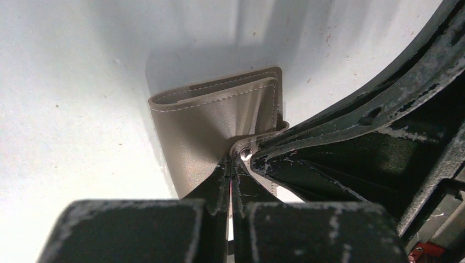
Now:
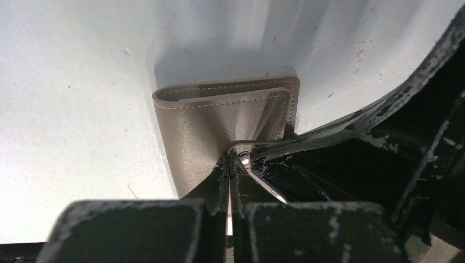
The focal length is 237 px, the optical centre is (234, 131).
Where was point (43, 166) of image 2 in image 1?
[30, 200]
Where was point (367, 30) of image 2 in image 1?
[330, 17]
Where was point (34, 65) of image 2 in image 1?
[18, 88]
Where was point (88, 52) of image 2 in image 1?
[75, 67]
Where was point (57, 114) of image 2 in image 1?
[45, 138]
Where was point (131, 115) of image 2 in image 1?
[124, 127]
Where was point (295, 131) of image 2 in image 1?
[284, 119]
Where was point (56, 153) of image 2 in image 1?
[45, 182]
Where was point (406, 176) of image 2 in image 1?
on the gripper
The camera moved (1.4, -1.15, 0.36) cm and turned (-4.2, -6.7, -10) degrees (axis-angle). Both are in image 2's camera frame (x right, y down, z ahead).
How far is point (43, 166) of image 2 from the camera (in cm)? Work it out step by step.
Same point in image 1: (30, 200)
Lens distortion: small
Corrected for the turn = (30, 200) rotated by (4.2, 6.7, 10) degrees = (70, 146)
Parallax in x = 70 − 43 = 27 px
Pixels from centre = 70 − 234 = -164 px
Depth = (focal length × move right − pixels from centre × move ahead) / parallax = (237 × 1.4 − (-164) × 0.36) / 27 = (331.8 − (-59.04)) / 27 = 390.84 / 27 = 14.5 cm
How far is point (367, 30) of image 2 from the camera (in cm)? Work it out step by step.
Same point in image 1: (330, 17)
Lens distortion: small
Corrected for the turn = (330, 17) rotated by (4.2, 6.7, 10) degrees = (391, 10)
Parallax in x = 391 − 367 = 24 px
Pixels from centre = 391 − 234 = 157 px
Depth = (focal length × move right − pixels from centre × move ahead) / parallax = (237 × 1.4 − 157 × 0.36) / 24 = (331.8 − 56.52) / 24 = 275.28 / 24 = 11.5 cm
